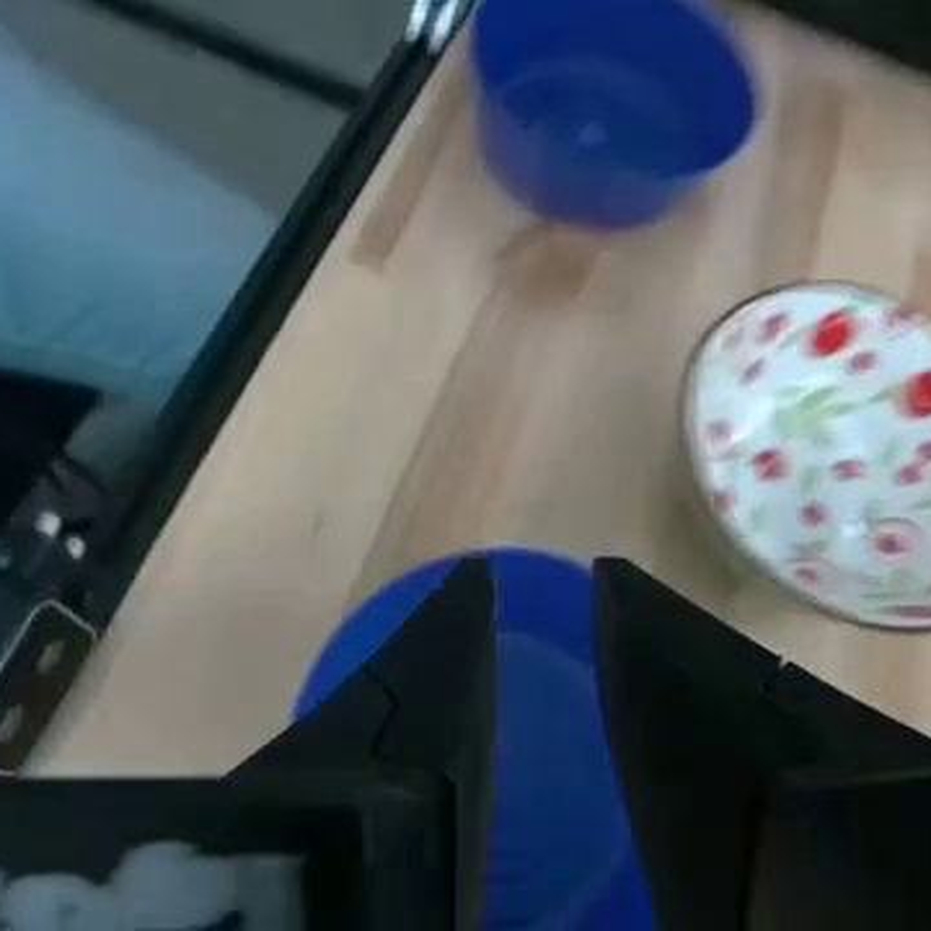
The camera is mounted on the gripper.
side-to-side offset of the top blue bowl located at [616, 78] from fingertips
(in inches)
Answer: right 1.8 in
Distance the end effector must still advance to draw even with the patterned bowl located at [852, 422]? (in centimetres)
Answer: about 20.1 cm
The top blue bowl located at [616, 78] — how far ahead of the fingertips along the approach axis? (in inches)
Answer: about 11.7 in
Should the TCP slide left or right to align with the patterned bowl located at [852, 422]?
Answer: right
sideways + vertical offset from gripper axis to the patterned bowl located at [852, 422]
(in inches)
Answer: right 5.0 in / down 1.5 in
